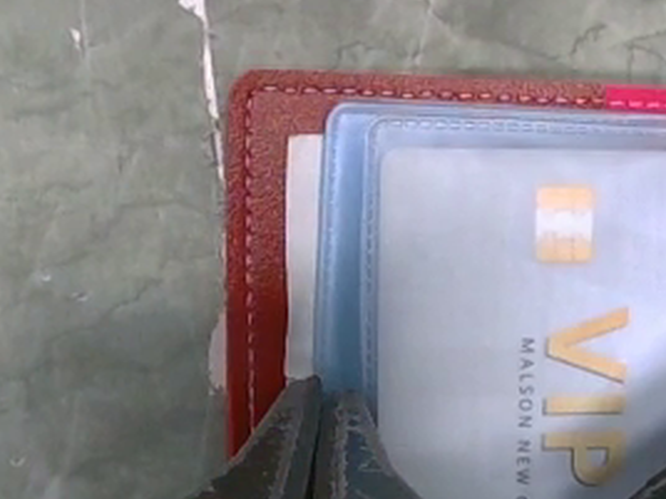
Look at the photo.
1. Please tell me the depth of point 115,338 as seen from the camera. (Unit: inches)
roughly 5.6 inches
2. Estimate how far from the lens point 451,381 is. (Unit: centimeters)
roughly 14.6 centimeters
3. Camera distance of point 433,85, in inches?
roughly 6.5 inches
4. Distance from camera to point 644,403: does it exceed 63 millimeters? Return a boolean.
true
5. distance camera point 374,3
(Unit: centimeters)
roughly 16.3 centimeters
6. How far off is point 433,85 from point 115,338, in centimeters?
roughly 6.8 centimeters
